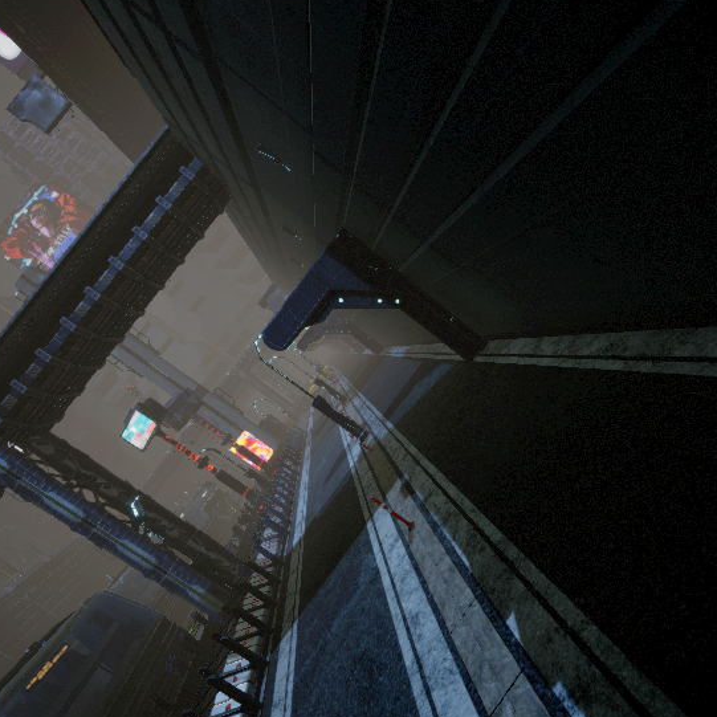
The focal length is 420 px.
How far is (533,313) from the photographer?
8.43 metres

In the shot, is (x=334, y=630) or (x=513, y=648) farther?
(x=334, y=630)

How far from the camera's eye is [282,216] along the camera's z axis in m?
15.7

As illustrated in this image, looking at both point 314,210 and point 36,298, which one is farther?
point 36,298

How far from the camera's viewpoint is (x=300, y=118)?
7.78 m

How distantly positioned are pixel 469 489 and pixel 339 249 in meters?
6.77

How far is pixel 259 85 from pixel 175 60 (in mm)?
2394

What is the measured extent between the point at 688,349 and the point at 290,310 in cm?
829

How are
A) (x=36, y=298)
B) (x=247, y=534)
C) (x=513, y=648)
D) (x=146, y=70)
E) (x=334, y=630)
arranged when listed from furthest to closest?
(x=247, y=534), (x=36, y=298), (x=146, y=70), (x=334, y=630), (x=513, y=648)

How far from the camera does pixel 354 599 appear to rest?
329 inches

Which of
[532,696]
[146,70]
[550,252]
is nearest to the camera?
[532,696]

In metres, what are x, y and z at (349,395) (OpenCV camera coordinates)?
(-0.61, 2.56, 29.36)

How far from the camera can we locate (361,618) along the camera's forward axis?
7647mm

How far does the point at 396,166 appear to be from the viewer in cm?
649

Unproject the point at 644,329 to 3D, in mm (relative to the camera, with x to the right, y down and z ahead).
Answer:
(4107, -419, 5994)

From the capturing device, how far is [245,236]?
2615cm

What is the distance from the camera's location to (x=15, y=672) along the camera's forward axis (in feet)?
41.9

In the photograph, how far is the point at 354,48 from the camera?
482 cm

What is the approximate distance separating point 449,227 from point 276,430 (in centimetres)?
4110

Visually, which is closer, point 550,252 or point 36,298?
point 550,252

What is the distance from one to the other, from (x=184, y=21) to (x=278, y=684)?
1244cm

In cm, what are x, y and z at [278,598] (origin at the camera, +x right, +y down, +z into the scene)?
(-236, 717, 1264)

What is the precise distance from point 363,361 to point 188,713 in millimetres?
27910
